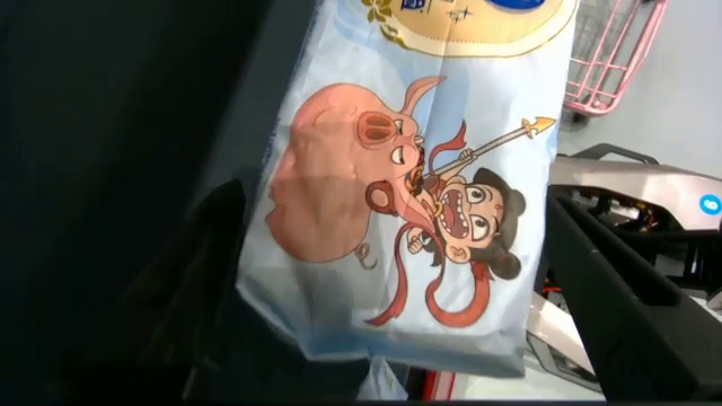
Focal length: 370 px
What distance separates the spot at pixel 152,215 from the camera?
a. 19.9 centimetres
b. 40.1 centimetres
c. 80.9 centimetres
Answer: a
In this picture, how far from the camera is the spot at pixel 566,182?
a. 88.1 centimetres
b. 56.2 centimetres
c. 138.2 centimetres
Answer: a
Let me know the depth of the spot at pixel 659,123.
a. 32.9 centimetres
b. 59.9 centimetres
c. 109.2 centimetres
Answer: c
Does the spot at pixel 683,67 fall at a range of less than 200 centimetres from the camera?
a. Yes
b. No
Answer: a
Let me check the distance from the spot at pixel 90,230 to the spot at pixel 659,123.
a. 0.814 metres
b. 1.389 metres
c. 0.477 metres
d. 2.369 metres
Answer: b
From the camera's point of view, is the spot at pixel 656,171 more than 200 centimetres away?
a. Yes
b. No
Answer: b
